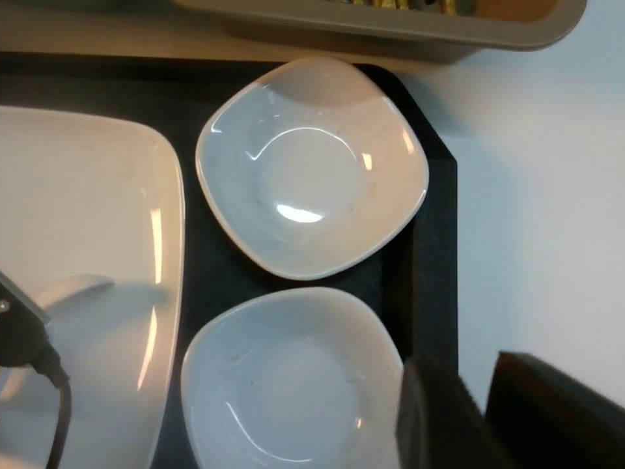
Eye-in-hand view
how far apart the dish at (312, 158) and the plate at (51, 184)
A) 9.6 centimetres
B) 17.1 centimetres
B)
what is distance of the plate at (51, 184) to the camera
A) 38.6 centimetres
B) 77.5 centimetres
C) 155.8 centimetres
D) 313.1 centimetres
A)
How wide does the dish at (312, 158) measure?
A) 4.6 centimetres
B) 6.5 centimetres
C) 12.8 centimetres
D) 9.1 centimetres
C)
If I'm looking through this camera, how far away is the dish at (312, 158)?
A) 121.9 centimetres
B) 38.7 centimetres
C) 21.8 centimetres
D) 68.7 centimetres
B)
